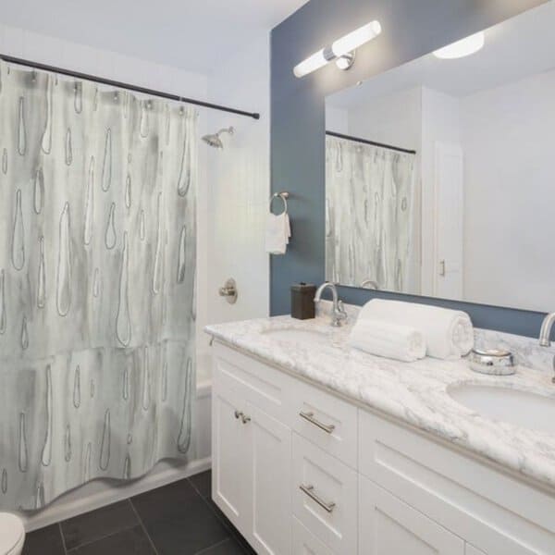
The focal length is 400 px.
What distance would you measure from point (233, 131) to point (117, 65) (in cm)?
81

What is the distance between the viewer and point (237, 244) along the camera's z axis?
248cm

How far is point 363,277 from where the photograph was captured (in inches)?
67.6

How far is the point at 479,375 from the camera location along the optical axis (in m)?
1.07

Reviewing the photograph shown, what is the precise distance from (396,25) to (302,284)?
3.65 feet

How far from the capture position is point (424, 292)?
147cm

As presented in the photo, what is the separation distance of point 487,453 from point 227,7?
83.1 inches

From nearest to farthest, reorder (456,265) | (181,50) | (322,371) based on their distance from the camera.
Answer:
(322,371) → (456,265) → (181,50)

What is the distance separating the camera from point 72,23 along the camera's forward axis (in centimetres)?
207

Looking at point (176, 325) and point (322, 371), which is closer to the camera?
point (322, 371)

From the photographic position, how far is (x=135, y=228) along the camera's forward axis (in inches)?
75.0

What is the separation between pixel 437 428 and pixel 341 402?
32cm

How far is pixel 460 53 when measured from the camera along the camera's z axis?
1.33 meters

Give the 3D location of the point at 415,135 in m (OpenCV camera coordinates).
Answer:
(0.53, -0.54, 1.51)

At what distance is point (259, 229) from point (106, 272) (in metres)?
0.85

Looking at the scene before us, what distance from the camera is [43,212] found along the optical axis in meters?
1.70

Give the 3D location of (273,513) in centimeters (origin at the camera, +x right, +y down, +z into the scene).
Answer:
(-1, 81, 135)

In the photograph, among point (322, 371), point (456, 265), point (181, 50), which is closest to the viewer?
point (322, 371)

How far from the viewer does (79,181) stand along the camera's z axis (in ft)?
5.81

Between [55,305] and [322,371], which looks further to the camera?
[55,305]

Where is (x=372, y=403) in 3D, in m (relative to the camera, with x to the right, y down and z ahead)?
(0.22, 0.30, 0.93)

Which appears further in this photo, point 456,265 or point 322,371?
point 456,265

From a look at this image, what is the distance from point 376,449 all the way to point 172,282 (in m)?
1.36
